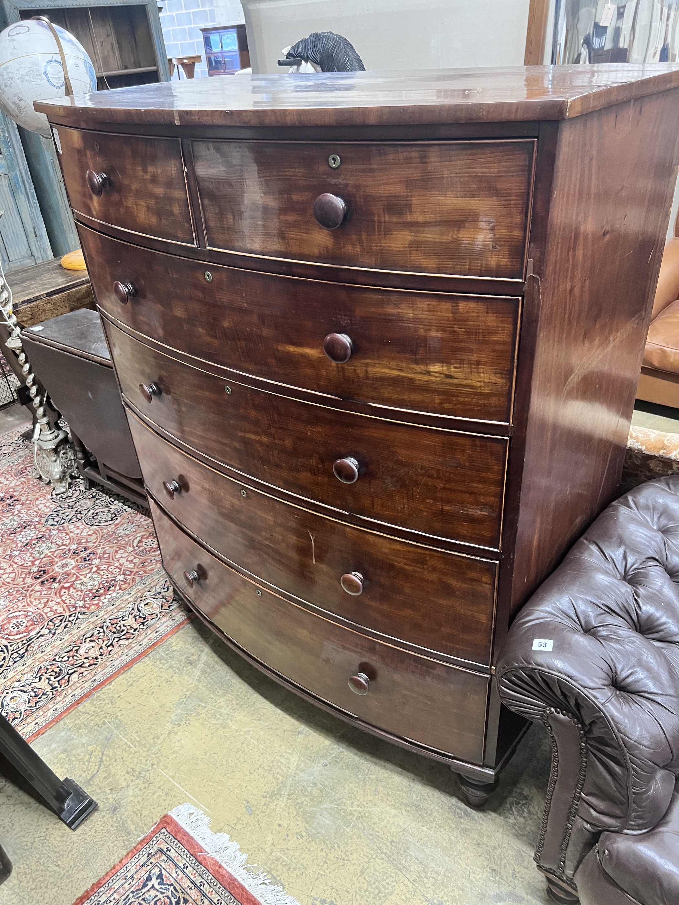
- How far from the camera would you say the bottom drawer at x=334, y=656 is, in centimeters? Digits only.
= 215.6
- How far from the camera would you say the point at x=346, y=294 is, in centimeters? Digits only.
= 167.6
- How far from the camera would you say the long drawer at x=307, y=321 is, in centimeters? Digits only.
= 175.4
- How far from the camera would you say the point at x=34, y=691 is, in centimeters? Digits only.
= 262.6
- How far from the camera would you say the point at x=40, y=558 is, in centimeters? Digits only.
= 319.8
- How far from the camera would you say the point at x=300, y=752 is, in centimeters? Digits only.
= 238.2
